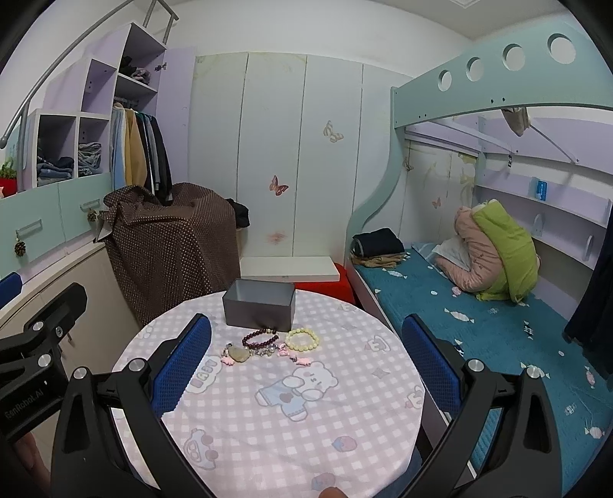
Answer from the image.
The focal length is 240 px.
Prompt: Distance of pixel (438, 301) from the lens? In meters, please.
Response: 1.074 m

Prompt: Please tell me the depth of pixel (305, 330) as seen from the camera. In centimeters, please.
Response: 47.2 cm

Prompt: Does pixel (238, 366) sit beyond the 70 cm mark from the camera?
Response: No

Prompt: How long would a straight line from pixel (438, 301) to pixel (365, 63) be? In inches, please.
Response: 63.1 in

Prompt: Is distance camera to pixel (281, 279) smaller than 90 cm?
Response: No

